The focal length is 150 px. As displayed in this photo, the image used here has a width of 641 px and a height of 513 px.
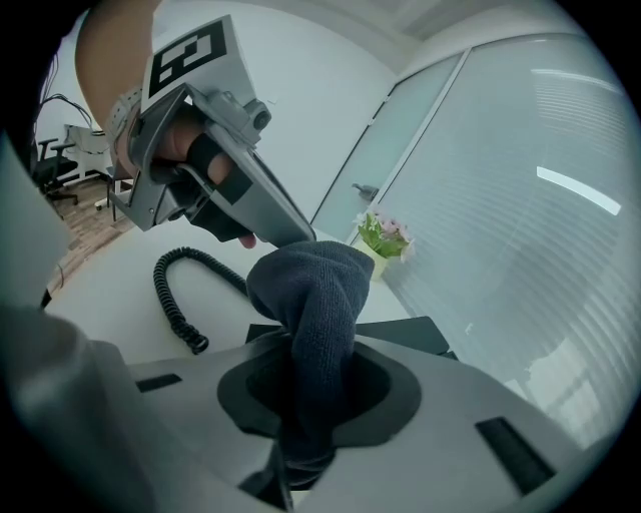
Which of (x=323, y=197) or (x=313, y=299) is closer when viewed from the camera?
(x=313, y=299)

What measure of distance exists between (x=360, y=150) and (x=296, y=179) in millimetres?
650

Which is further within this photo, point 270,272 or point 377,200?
point 377,200

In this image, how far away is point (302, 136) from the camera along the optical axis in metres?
1.184

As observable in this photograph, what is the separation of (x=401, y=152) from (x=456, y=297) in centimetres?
70.8

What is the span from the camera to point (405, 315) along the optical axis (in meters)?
0.359

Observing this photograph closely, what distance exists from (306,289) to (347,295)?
2.3 cm

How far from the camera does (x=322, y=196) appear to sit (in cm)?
151.4

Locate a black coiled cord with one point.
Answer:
[165, 295]

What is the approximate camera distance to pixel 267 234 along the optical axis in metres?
0.110

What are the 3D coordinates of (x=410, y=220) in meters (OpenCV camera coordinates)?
(0.316, -0.125, 0.489)

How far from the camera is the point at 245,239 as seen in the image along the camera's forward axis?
0.137 meters

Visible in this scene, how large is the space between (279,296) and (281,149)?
1.566 metres

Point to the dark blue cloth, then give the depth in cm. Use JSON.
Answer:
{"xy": [312, 295], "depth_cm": 7.4}

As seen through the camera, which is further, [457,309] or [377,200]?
[377,200]

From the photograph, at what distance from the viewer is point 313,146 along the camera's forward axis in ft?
4.085

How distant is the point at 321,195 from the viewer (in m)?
1.506

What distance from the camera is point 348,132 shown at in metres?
1.201

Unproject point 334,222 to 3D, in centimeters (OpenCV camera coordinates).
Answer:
(9.0, -24.3, 109.7)
